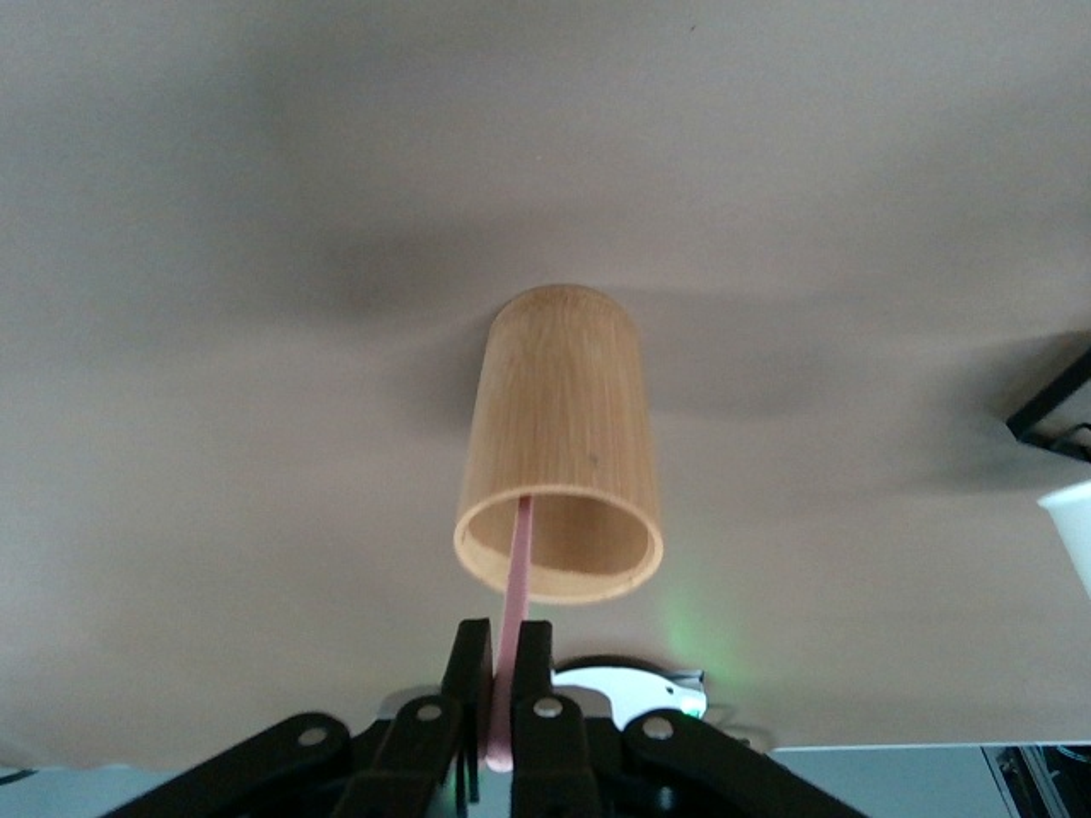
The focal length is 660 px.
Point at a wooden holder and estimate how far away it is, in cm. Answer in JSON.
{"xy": [558, 435], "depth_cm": 25.2}
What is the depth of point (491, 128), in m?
0.272
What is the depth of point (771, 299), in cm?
32.5
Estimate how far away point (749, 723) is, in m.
0.699
